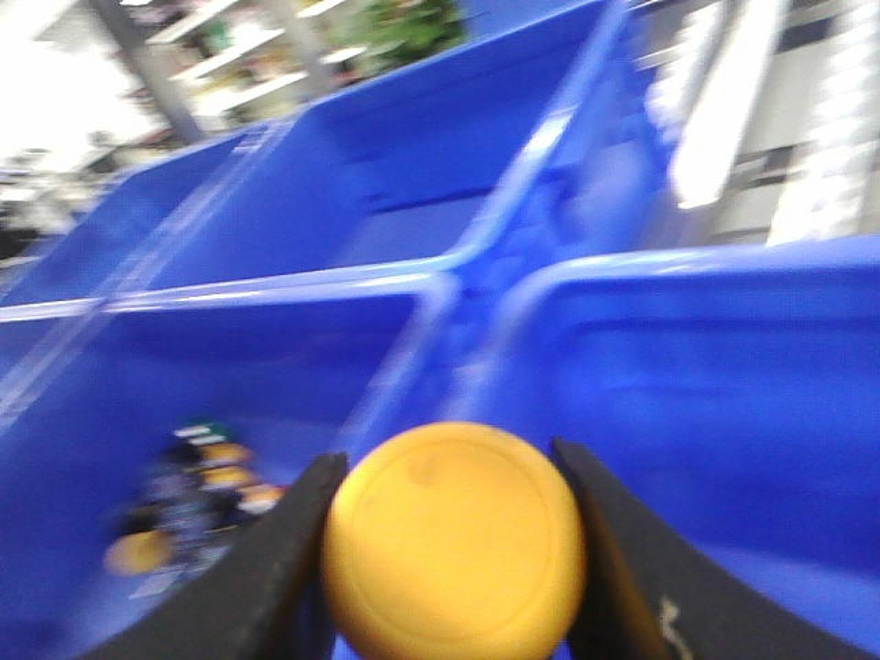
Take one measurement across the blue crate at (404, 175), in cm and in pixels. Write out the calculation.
Physical size: about 48.3 cm
Opposite edges: (128, 281), (644, 114)
Apparent size = sqrt((644 - 128)^2 + (281 - 114)^2) = 542 px
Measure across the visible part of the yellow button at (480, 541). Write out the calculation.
Physical size: about 3.5 cm
Opposite edges: (325, 541), (583, 541)
Apparent size = 583 - 325 = 258 px
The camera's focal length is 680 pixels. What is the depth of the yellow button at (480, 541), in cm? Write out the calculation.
Depth = focal length * physical size / apparent size = 680 * 3.5 / 258 = 9.2 cm
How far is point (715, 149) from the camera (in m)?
0.597
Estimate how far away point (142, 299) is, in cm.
57.9
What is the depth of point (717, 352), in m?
0.311
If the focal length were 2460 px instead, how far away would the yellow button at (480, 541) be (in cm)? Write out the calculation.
Depth = focal length * physical size / apparent size = 2460 * 3.5 / 258 = 33.4 cm
